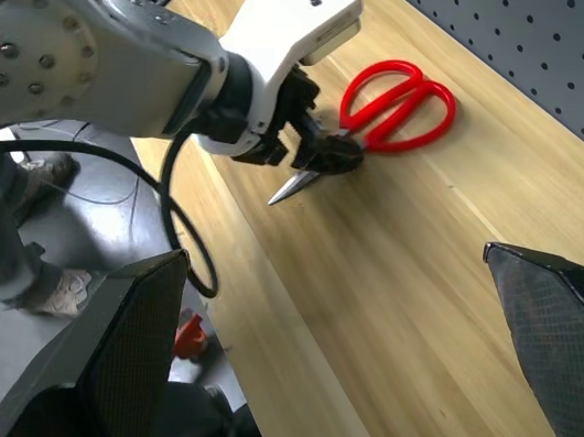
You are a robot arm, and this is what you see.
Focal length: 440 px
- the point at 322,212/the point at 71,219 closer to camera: the point at 322,212
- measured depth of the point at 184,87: 22 cm
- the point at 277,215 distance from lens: 32 cm
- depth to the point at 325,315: 28 cm
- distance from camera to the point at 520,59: 32 cm
